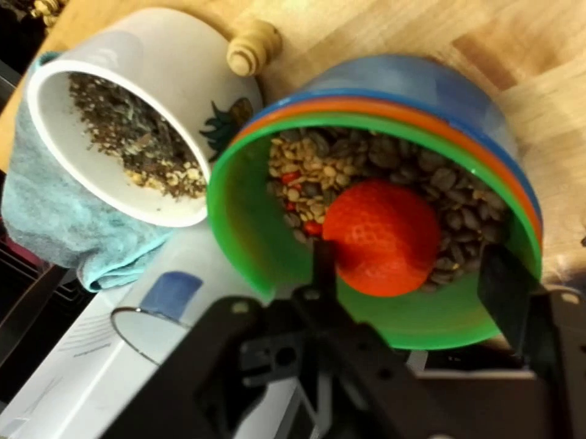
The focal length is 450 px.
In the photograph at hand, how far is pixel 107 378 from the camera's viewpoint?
22.6cm

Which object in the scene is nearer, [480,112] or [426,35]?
[480,112]

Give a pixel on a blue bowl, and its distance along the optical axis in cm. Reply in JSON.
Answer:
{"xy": [426, 80], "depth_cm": 13.6}

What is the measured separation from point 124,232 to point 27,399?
119mm

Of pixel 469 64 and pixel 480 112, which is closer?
pixel 480 112

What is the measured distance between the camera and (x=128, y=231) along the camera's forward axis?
32.7cm

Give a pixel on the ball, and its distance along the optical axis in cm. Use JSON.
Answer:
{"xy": [383, 238], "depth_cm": 15.2}

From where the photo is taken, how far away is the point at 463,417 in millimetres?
79

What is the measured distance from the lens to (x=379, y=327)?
0.617 ft

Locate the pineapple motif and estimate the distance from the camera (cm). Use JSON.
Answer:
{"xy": [220, 129], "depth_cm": 17.7}

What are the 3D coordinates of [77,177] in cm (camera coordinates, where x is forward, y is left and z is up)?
(21.6, 9.9, 2.0)

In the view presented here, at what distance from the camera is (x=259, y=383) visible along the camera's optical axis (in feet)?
0.383

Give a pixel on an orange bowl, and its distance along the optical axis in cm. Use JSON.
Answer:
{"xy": [359, 105], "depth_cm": 11.4}

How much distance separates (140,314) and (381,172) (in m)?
0.113

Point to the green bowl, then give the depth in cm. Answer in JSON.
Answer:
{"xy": [253, 220], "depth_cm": 19.0}

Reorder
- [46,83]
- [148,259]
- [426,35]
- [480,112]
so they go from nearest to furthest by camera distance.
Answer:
[480,112] → [426,35] → [46,83] → [148,259]

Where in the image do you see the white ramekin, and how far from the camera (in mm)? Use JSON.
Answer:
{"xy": [182, 73], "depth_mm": 171}

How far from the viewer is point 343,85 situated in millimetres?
125

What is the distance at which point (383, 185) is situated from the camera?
15.9 centimetres

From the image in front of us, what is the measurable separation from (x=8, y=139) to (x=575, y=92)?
35.4 centimetres

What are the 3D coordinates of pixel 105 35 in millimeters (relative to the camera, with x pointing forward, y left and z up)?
(178, 71, 71)

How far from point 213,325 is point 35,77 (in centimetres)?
12.9

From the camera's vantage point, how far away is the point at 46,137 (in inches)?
7.99
